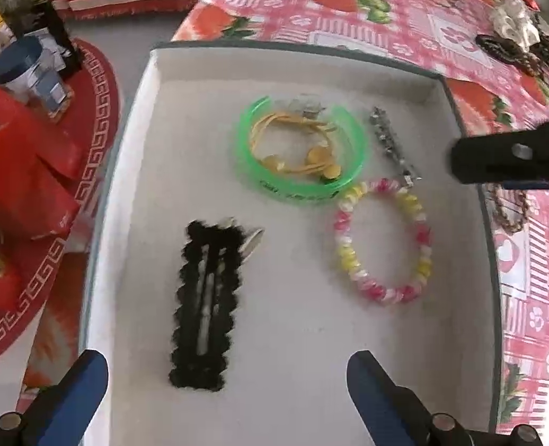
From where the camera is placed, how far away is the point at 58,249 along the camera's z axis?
1.192 ft

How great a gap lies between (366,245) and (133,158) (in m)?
0.143

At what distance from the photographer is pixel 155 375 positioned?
0.476 feet

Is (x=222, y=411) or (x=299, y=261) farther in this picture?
(x=299, y=261)

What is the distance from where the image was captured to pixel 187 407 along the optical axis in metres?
0.141

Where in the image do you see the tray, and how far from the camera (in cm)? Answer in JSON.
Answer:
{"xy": [138, 199], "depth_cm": 18.0}

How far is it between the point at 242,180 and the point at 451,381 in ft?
0.563

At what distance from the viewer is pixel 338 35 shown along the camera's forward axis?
259 mm

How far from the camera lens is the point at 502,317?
0.141 metres

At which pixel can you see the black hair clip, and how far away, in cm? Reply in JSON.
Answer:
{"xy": [205, 307], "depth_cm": 14.7}

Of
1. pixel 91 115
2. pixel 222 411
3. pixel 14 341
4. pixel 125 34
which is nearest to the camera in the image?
pixel 222 411

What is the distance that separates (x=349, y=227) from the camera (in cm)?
18.1

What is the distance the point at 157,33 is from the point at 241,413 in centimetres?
121.3

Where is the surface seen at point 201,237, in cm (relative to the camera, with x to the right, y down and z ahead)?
(-3.4, 0.6, 14.7)

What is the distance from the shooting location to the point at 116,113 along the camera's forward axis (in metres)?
0.451

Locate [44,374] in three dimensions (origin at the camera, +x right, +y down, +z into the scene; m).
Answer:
(-0.119, 0.077, 0.125)

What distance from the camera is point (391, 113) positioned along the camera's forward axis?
220 mm

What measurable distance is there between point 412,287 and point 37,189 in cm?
36.5

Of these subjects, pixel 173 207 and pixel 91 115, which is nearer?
pixel 173 207
